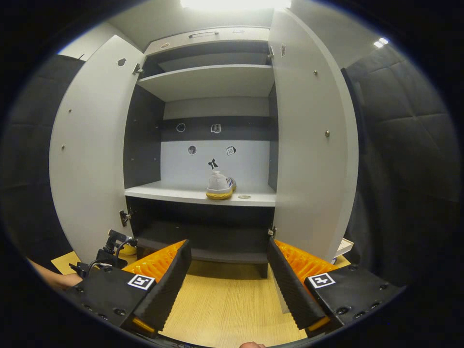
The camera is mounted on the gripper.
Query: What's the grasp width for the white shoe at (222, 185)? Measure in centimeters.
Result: 6.6 centimeters.
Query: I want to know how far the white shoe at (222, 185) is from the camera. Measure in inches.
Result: 15.3 inches.
